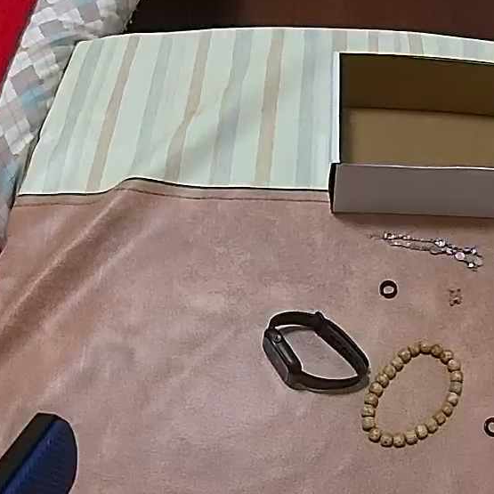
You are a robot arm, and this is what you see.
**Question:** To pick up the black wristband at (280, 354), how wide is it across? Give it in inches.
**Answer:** ~2.8 inches

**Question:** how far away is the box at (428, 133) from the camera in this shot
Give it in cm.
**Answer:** ~48.8 centimeters

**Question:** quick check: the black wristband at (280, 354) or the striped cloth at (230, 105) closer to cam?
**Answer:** The black wristband

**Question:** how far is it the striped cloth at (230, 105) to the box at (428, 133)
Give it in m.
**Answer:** ~0.186 meters

